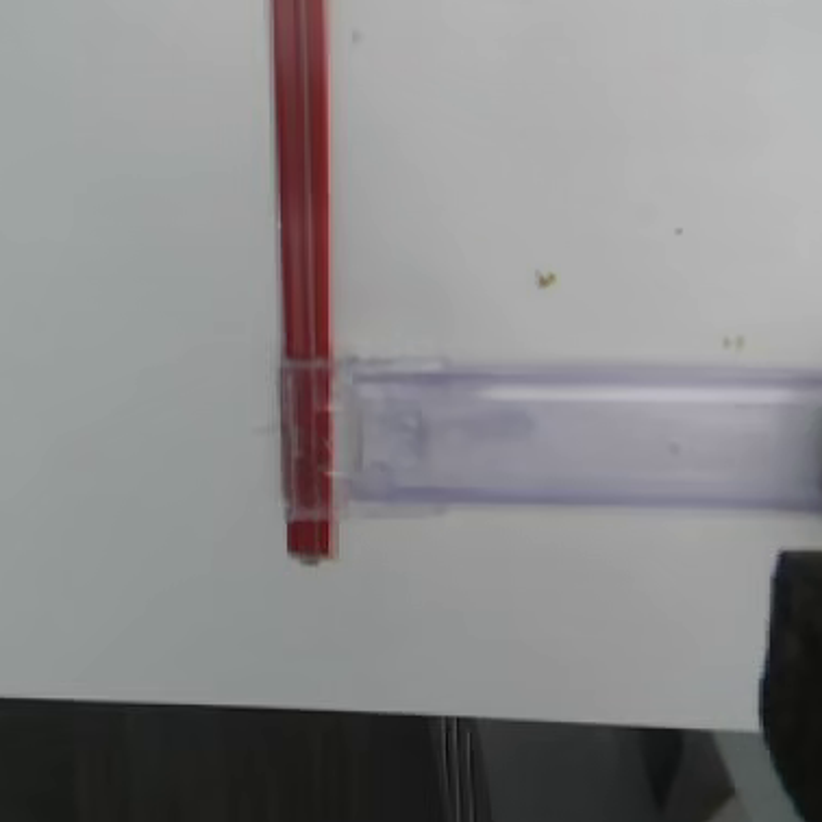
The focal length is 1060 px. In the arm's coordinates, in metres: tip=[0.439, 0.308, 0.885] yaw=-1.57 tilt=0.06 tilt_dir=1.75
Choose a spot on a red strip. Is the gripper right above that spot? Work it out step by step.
Red strip: at (301, 196)
Where the gripper would land: (388, 309)
Offset right in the image: about -0.019 m
Offset up in the image: about 0.025 m
Image right, in the arm's axes = (cos(yaw), sin(yaw)) = (cos(-1.57), sin(-1.57)) = (0.001, -1.000)
Image up, in the arm's axes = (-sin(yaw), cos(yaw)) = (1.000, 0.001)
Move = offset right * image right + offset up * image up = -0.019 * (0.001, -1.000) + 0.025 * (1.000, 0.001) = (0.025, 0.019) m
Goal = tip + move = (0.439, 0.308) + (0.025, 0.019) = (0.464, 0.327) m
Distance to move = sqrt(0.025^2 + 0.019^2) = 0.031 m
Lined up (within 0.02 m)? 0.031 >= 0.02, so no
